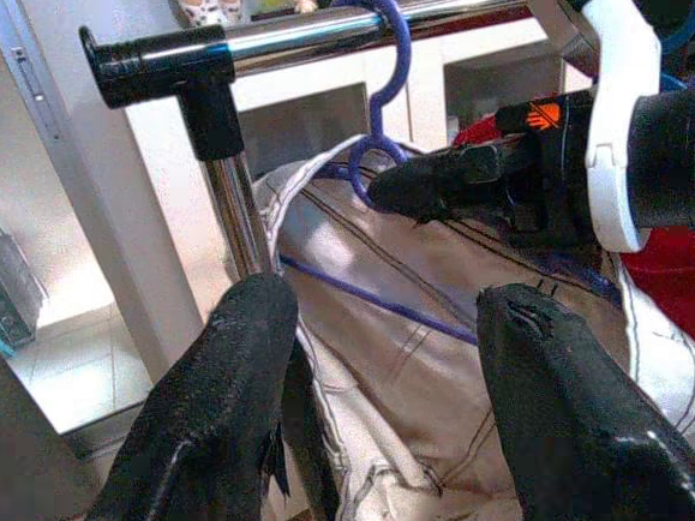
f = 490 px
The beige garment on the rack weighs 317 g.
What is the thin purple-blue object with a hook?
It is a clothes hanger.
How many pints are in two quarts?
Four pints
depth of the rail at (317, 33)
About 178 millimetres from the camera.
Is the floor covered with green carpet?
No, the visible floor has pale tiles.
In terms of distance to the camera, which is greater: the spot at pixel (358, 144) or the spot at pixel (593, 378)?
The spot at pixel (358, 144) sits farther back.
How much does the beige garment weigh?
317 g
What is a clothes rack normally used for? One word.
Hanging
